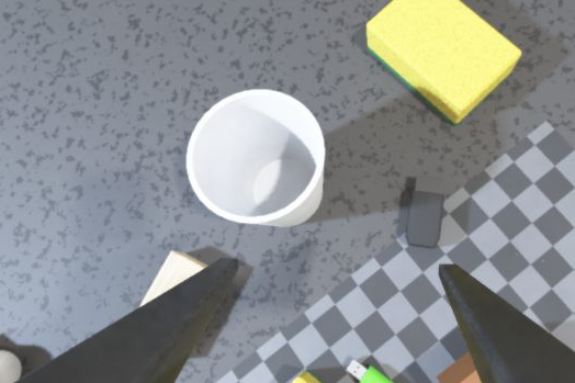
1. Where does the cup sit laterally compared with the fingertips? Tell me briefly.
Roughly 6.5 cm to the left.
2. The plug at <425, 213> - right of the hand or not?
yes
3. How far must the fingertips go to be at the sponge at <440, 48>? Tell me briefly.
About 21.8 cm.
